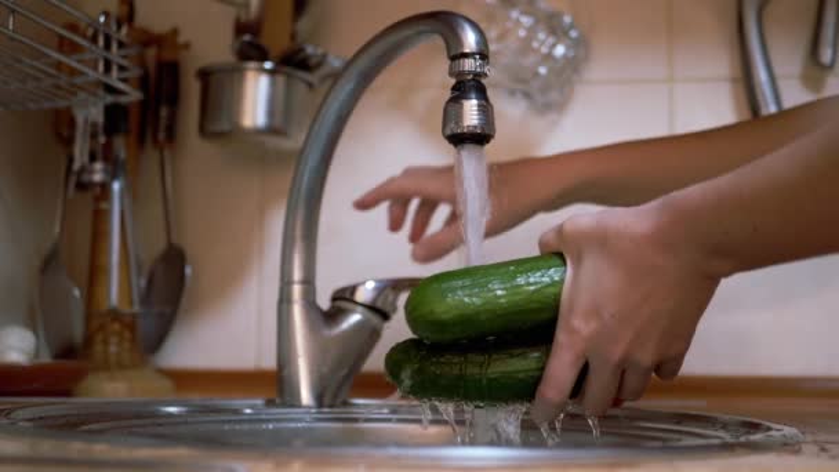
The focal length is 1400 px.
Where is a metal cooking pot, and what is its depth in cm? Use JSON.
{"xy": [262, 97], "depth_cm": 122.2}
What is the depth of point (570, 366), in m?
0.811
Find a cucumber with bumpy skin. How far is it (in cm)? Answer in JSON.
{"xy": [469, 371], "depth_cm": 82.8}
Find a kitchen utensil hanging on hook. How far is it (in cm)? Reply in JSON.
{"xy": [171, 254], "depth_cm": 130.2}
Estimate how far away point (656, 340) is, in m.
0.812
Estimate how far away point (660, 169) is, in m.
1.141
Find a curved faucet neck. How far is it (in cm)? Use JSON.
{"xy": [338, 116], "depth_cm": 104.0}
